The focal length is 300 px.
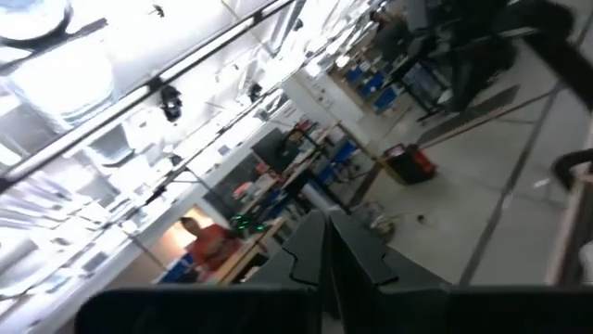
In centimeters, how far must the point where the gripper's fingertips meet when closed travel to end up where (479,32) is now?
33.8

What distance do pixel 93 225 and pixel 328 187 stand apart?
3.173m

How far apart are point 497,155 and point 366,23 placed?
337.1 cm

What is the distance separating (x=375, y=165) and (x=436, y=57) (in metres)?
4.395

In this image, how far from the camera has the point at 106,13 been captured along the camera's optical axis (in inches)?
78.24

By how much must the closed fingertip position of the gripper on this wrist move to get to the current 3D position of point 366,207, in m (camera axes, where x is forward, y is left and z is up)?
(3.393, -0.775, -0.418)

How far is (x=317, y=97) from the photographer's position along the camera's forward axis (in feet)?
16.500

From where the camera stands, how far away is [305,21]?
4771 mm

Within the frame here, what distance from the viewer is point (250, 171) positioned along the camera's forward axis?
4.652 metres

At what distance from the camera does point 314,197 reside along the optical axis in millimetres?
3611

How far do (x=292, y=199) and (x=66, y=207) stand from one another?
272.2 cm

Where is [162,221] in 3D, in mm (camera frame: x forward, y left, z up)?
(4236, 1935, -728)

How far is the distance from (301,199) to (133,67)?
83.58 inches

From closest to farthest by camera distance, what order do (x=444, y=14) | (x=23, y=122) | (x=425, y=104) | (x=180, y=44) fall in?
(x=444, y=14) < (x=23, y=122) < (x=180, y=44) < (x=425, y=104)

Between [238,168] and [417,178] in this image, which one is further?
[238,168]

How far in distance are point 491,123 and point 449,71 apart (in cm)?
305.3

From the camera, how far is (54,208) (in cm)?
341.3

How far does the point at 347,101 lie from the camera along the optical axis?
5115 mm

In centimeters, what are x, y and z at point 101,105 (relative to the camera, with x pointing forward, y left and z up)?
(260.4, 173.2, 56.4)

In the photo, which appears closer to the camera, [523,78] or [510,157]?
[510,157]

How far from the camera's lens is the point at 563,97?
232.1cm

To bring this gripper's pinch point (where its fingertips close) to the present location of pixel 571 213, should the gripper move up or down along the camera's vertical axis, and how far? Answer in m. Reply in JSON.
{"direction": "down", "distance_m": 0.048}

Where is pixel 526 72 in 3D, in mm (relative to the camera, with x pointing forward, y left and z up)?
(3149, -2416, 1028)

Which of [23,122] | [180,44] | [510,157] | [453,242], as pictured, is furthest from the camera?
[180,44]

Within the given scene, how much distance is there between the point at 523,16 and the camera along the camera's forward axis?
0.274 meters

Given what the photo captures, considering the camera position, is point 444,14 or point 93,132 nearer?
point 444,14

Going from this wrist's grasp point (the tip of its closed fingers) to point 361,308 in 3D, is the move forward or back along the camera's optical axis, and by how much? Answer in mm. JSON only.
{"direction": "back", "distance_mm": 42}
